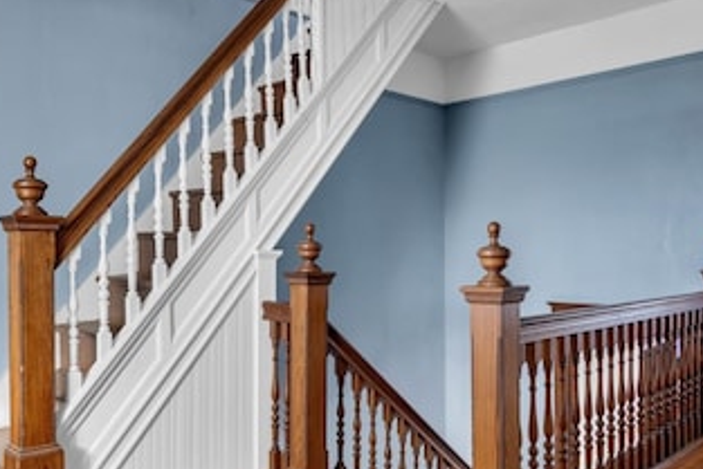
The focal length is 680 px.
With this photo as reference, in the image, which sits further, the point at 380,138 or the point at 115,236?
the point at 380,138

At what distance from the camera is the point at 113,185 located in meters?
2.48

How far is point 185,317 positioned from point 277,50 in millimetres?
2023

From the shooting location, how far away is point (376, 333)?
4879 millimetres

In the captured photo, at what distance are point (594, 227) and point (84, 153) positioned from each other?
3176 mm

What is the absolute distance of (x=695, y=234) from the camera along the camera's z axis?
13.4 feet

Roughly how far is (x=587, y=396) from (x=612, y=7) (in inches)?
107

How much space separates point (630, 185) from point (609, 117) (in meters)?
0.47

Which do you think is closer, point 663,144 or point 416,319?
point 663,144

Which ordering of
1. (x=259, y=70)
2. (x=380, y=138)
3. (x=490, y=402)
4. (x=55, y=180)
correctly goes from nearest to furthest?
(x=490, y=402) → (x=55, y=180) → (x=259, y=70) → (x=380, y=138)

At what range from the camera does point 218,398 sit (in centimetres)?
285

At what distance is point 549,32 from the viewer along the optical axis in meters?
4.72

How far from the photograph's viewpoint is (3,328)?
3.01 metres

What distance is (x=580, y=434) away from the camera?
8.72ft

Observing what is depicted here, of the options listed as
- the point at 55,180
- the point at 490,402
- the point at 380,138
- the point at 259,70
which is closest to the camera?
the point at 490,402

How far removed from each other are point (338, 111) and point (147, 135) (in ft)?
3.80

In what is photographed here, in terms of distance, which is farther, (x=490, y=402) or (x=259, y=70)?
(x=259, y=70)

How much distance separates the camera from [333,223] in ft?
15.2

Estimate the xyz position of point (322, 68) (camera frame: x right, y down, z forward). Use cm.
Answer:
(-14, -82, 341)

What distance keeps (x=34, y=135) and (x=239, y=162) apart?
0.95 metres

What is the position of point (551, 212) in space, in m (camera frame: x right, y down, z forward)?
(1.41, -0.15, 4.78)

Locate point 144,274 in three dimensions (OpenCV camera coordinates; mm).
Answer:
(-973, 196, 3221)

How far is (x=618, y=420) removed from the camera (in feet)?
9.32
